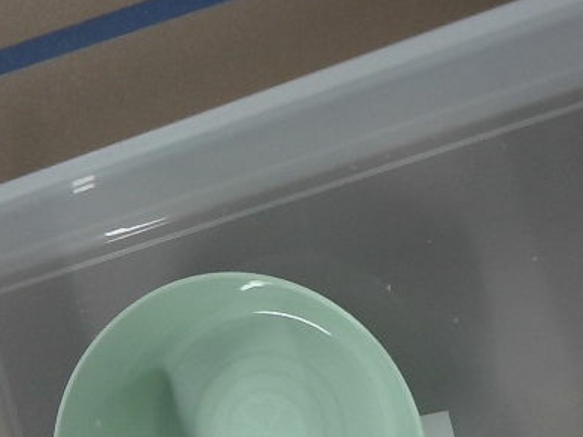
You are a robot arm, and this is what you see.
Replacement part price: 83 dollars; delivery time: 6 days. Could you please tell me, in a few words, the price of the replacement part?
83 dollars
Could you tell me how far apart the point at (503,239) and the point at (574,0) really are? A rough figure will do.
116 millimetres
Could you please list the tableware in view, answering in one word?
Bowl
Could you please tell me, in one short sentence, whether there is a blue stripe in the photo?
Yes, there is a blue stripe at the top left.
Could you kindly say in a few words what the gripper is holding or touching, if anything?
Nothing that can be seen.
